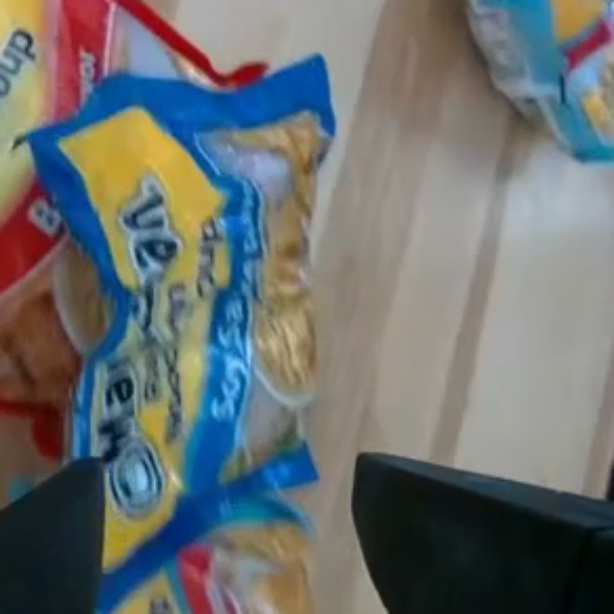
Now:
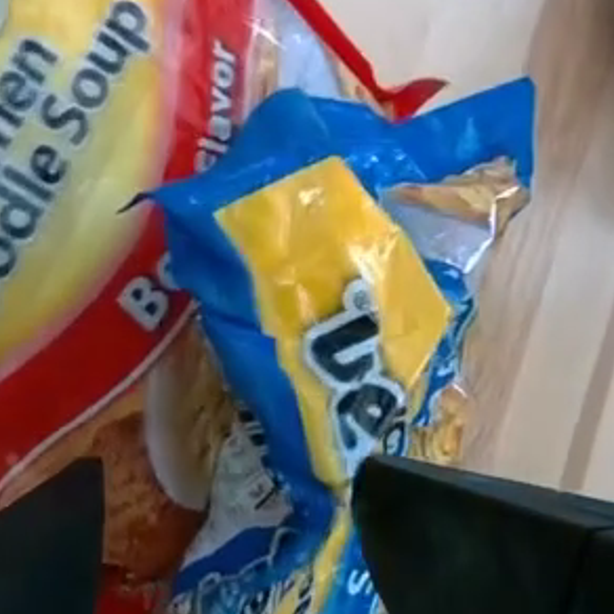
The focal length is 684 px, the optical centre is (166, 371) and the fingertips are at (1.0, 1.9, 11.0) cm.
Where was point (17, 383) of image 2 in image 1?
out of view
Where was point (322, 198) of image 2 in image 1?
[127, 134]
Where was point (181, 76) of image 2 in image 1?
[59, 73]
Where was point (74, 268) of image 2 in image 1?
out of view
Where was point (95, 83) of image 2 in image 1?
[2, 81]
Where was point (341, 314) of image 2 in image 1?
[140, 199]
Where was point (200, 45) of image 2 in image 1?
[71, 53]
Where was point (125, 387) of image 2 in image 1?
[37, 272]
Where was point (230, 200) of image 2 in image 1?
[67, 136]
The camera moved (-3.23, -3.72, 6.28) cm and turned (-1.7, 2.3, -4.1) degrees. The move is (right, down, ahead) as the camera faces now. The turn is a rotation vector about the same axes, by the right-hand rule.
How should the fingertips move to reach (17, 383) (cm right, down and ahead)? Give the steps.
Same point in image 1: out of view, so can't triangulate
Depth ≈ 10.6 cm
Right of the camera = (x - centre x) · depth / focal length = (17 - 166) · 10.6 / 684 = -2.3 cm
Down from the camera = (y - centre y) · depth / focal length = (383 - 371) · 10.6 / 684 = 0.2 cm
Offset = (right, down, depth) - fingertips = (-2.3, 0.2, 10.6) - (1.0, 1.9, 11.0) = (-3.3, -1.7, -0.4) cm
Would the fingertips close on that exact spot? maybe
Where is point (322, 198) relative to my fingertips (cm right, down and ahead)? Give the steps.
Same point in image 1: (127, 134)
Lens distortion: small
Without the rotation = (127, 134) rotated by (1.7, -2.3, 4.1) degrees = (117, 107)
Disparity in x = 117 - 322 = -205 px
Pixels from centre = 117 - 166 = -49 px
Depth = (focal length · move right - pixels from centre · move ahead) / disparity = (684 · (-3.23) - (-49) · 6.28) / (-205) = (-2209.32 - (-307.72)) / (-205) = -1901.6 / (-205) = 9.3 cm
Right of the camera = (x - centre x) · depth / focal length = (322 - 166) · 9.3 / 684 = 2.1 cm
Down from the camera = (y - centre y) · depth / focal length = (198 - 371) · 9.3 / 684 = -2.4 cm
Offset = (right, down, depth) - fingertips = (2.1, -2.4, 9.3) - (1.0, 1.9, 11.0) = (1.1, -4.3, -1.7) cm
Would the fingertips close on that exact spot? no
